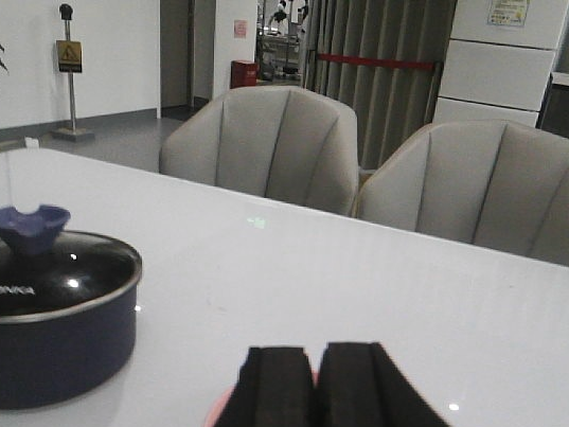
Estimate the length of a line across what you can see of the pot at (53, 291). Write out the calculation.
Physical size ≈ 15.8 cm
Edge pixels: (54, 207), (54, 402)
Size in the image = 402 − 207 = 195 px
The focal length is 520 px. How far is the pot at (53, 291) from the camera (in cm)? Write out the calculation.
Depth = focal length × physical size / size in the image = 520 × 15.8 / 195 = 42.1 cm
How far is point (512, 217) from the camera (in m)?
1.107
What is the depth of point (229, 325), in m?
0.558
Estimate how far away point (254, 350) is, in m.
0.110
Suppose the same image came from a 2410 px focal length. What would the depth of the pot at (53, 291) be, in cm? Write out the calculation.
Depth = focal length × physical size / size in the image = 2410 × 15.8 / 195 = 195.3 cm
